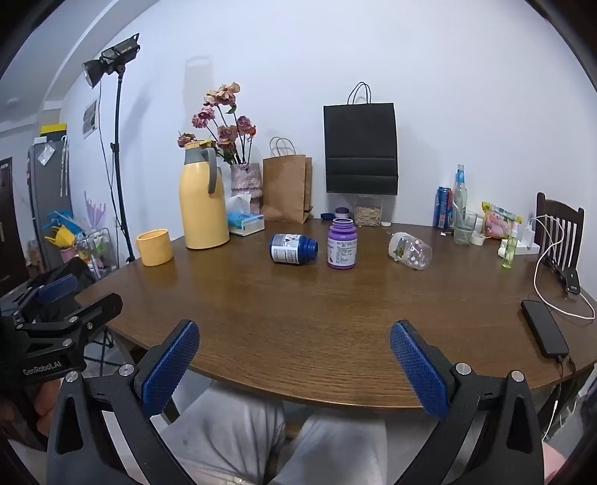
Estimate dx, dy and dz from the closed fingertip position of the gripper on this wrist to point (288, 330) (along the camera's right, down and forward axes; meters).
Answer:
(-0.010, 0.069, 0.173)

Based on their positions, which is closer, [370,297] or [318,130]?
[370,297]

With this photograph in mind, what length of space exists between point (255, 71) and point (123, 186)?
1.181m

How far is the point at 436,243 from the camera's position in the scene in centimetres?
61.1

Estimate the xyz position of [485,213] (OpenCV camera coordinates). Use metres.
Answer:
(0.754, -0.158, 0.666)

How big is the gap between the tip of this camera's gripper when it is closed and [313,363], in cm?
14.6

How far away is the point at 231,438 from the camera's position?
25.4 centimetres

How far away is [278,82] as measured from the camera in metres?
0.760

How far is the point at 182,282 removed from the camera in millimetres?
433

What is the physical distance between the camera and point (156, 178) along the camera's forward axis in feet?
3.660

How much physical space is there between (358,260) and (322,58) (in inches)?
32.16

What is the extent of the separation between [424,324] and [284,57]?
3.433ft

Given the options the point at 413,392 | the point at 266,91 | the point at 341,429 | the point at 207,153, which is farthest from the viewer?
the point at 266,91

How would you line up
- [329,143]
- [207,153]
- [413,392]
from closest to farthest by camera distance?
[413,392]
[207,153]
[329,143]

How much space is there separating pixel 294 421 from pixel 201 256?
17.93 inches

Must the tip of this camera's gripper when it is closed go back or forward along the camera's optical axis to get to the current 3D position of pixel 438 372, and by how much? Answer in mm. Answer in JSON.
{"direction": "back", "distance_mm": 67}

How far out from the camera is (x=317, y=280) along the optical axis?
43.2 centimetres

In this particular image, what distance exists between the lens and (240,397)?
1.064 ft

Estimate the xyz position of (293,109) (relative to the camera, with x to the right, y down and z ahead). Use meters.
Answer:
(-0.010, -0.579, 0.796)

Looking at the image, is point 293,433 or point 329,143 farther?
point 329,143

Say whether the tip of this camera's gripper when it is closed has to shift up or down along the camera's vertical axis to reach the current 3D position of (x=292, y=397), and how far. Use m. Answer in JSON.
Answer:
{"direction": "down", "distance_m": 0.110}

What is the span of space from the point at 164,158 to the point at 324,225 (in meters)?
0.968

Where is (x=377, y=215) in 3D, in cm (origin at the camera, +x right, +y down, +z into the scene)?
(29.3, -13.8, 77.9)

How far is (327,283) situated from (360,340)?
0.162 m

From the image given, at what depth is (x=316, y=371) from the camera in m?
0.231

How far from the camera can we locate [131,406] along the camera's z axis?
0.045 meters
